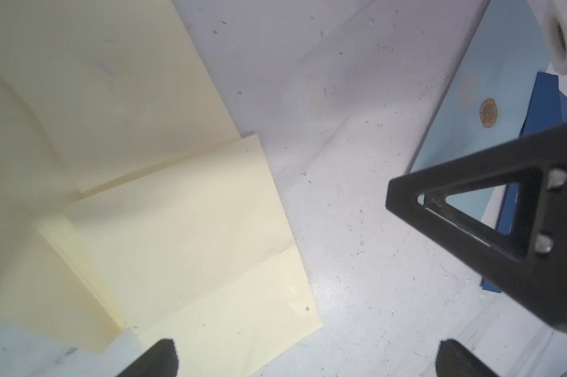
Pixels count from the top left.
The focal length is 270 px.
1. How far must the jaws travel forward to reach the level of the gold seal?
20.3cm
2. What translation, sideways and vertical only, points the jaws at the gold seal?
17.1cm right / 4.9cm up
